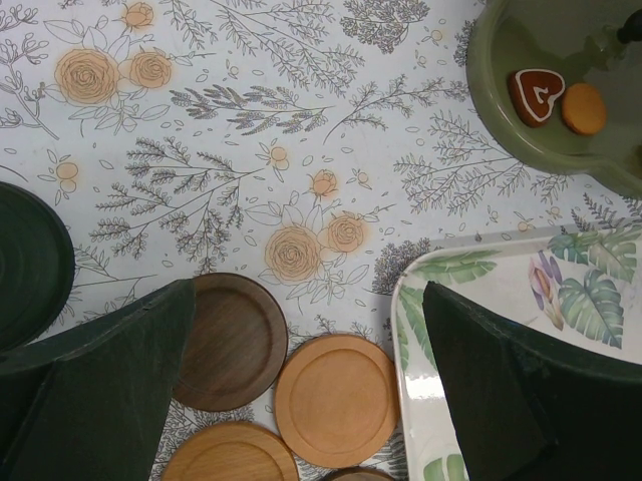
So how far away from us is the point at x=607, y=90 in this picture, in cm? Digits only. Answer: 33.1
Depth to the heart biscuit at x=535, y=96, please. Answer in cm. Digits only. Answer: 30.8
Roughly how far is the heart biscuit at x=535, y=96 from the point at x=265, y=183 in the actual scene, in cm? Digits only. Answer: 22.4
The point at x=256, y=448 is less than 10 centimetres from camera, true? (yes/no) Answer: No.
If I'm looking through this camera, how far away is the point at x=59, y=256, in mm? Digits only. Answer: 237
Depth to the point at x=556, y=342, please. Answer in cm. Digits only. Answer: 9.0
